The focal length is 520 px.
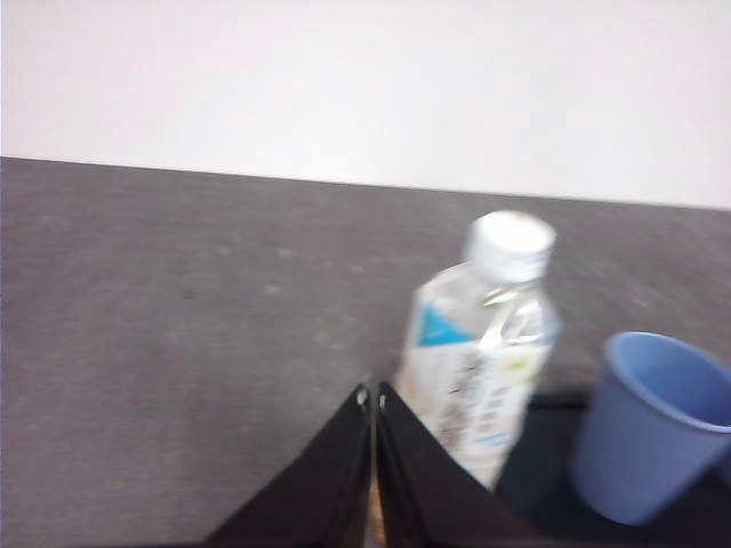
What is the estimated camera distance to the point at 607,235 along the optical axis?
2.454 ft

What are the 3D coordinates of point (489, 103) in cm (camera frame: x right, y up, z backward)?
(15.9, 23.8, -72.0)

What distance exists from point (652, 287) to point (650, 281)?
1.5 centimetres

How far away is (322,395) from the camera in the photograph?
1.333 ft

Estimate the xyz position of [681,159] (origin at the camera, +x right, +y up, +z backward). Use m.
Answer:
(0.491, 0.186, -0.835)

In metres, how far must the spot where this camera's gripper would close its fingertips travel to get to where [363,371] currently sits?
0.318

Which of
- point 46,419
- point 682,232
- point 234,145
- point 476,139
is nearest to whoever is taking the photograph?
point 46,419

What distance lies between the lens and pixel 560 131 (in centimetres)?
76.6

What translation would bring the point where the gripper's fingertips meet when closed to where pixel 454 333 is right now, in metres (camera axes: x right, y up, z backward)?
(0.033, 0.004, -0.099)

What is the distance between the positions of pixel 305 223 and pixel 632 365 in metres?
0.404

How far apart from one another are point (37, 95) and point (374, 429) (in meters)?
0.688

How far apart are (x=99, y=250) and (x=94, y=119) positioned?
219 mm

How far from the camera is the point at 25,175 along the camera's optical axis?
61.8cm

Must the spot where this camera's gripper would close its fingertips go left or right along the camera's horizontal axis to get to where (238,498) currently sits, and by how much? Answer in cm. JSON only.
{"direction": "left", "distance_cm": 8.5}

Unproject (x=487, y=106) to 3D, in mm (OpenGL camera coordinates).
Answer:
(157, 234, -723)

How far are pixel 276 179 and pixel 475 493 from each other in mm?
686

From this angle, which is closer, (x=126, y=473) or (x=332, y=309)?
(x=126, y=473)

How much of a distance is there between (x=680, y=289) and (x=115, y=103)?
0.732 meters

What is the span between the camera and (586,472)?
0.353 metres

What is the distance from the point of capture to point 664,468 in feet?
1.010

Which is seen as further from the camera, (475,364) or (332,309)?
(332,309)

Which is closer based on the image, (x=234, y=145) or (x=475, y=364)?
(x=475, y=364)

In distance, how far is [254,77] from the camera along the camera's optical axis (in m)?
0.645

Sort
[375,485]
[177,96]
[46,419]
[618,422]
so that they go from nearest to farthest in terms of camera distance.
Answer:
[375,485] → [618,422] → [46,419] → [177,96]

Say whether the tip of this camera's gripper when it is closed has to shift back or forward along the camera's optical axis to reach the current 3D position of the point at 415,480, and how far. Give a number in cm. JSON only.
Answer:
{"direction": "back", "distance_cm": 4.3}

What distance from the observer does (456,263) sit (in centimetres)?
61.2

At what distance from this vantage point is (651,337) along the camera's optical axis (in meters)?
0.348
